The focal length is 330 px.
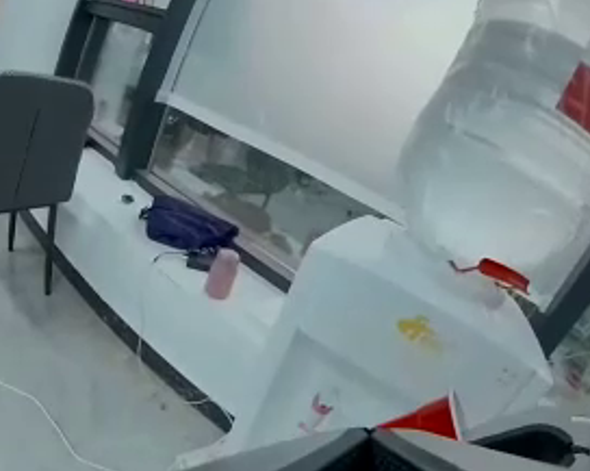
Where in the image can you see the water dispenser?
(382, 309)

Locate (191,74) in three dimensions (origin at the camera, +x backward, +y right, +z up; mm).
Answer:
(-1314, -437, 652)

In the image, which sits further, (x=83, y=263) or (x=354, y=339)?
(x=83, y=263)

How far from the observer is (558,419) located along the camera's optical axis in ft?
0.485

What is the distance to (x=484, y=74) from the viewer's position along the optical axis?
0.277 m

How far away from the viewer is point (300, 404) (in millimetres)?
414

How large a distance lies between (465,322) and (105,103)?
7.101 feet

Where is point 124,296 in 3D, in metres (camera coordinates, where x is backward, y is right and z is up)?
(-1.104, -0.589, -0.195)

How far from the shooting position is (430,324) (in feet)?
0.933

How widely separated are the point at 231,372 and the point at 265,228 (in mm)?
549

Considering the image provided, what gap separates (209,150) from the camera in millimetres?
1362

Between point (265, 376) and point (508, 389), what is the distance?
0.934 feet

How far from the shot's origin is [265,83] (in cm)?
114.5

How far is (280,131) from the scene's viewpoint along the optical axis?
3.729 ft

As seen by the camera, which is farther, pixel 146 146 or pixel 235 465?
pixel 146 146

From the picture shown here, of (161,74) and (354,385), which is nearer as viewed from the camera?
(354,385)

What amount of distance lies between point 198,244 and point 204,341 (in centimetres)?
33.7

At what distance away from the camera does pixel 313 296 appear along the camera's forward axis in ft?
1.112
